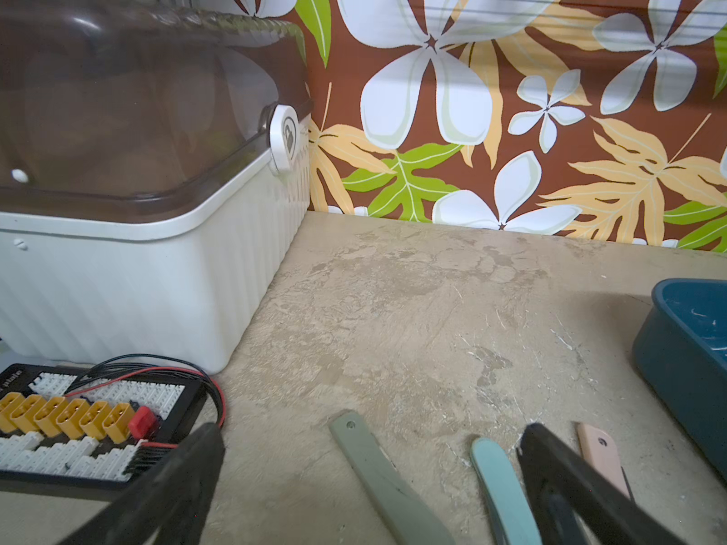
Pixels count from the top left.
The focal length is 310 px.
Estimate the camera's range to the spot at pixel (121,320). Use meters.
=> 0.202 m
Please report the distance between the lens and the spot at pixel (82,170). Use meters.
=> 0.148 m
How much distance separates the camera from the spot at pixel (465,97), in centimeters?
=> 41.4 cm
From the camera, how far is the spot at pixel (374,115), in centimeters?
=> 44.2 cm
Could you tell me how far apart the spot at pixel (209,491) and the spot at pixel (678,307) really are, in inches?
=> 14.5 in
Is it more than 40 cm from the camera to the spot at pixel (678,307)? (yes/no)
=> no
